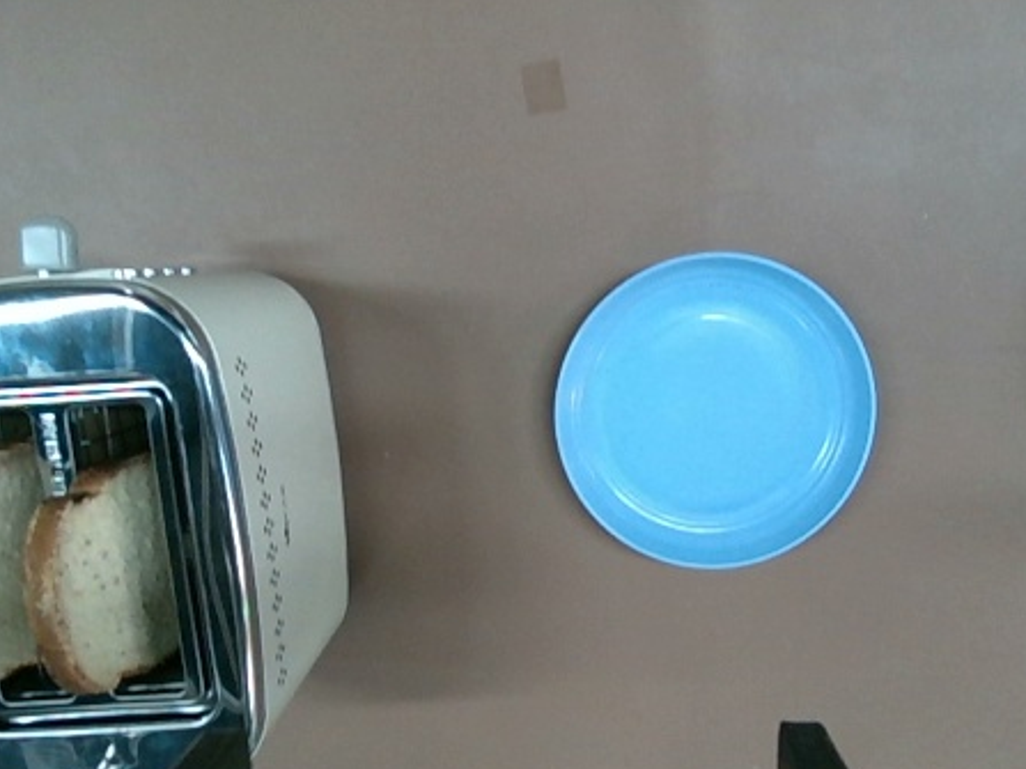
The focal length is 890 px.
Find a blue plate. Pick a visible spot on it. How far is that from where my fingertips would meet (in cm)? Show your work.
Where the fingertips would meet: pixel (521, 742), depth ≈ 16.4 cm
Blue plate: pixel (714, 402), depth ≈ 56.7 cm
Forward = object depth - fingertip depth = 56.7 - 16.4 = 40.3 cm
Right of the fingertips ≈ 9.8 cm
Down from the fingertips ≈ -6.5 cm
Total distance = sqrt(forward^2 + right^2 + down^2) = sqrt(40.3^2 + 9.8^2 + (-6.5)^2) = 42.0 cm
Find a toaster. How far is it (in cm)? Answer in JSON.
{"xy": [180, 363], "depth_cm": 38.6}
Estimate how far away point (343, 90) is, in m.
0.541
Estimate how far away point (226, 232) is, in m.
0.555
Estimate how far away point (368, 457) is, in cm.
57.9
